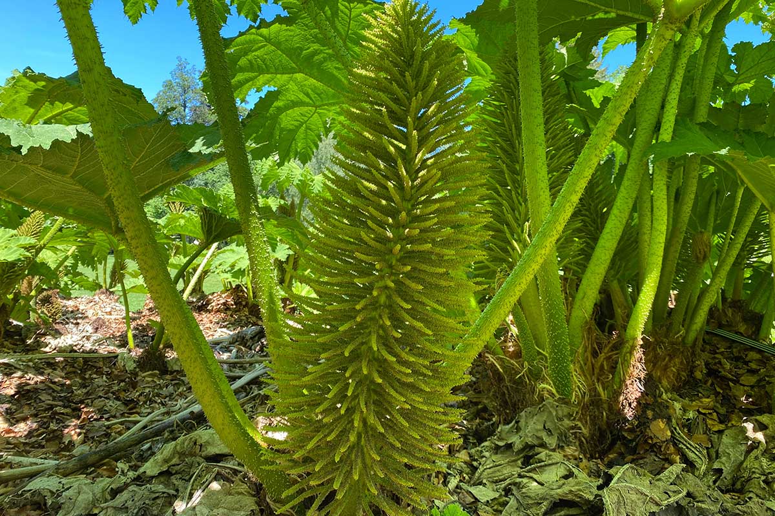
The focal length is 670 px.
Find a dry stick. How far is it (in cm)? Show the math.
Position in the image: (189, 400)
Edges: (113, 442), (268, 369)
Size in pixels = √((268 − 113)² + (442 − 369)²) = 171 px
Actual size ≈ 52.2 cm
Depth = focal length × actual size / size in pixels = 670 × 52.2 / 171 = 204.5 cm
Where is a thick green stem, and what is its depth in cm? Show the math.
Position in the image: (657, 222)
Edges: (617, 386), (694, 18)
Size in pixels = √((694 − 617)² + (386 − 18)²) = 376 px
Actual size ≈ 86.3 cm
Depth = focal length × actual size / size in pixels = 670 × 86.3 / 376 = 153.8 cm
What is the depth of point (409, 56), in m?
1.118
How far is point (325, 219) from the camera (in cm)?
111.0
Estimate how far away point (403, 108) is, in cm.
111.0
